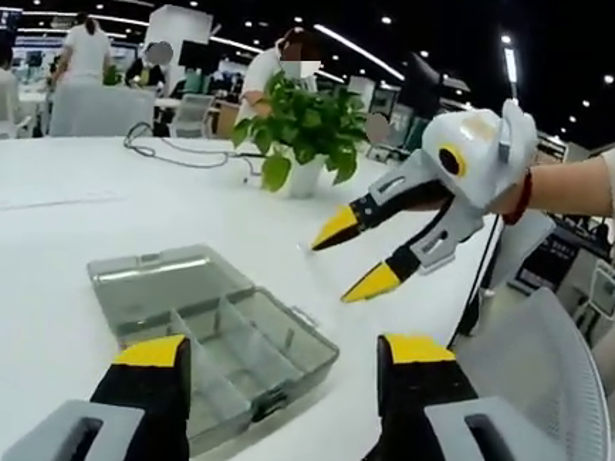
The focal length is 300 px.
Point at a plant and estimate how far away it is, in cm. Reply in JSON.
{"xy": [313, 124], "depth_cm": 67.7}
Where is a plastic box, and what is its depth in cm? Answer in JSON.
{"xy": [260, 356], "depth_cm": 23.9}
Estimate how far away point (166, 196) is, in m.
0.599
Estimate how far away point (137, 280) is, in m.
0.294
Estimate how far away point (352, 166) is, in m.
0.727
